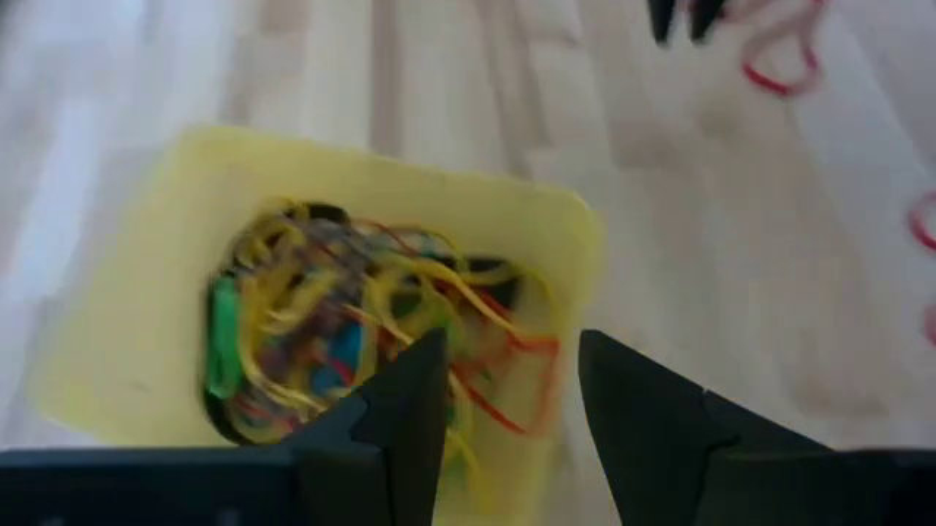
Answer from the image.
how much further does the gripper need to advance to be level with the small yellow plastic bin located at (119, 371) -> 10 cm
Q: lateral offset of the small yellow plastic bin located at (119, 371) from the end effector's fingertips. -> 18 cm left
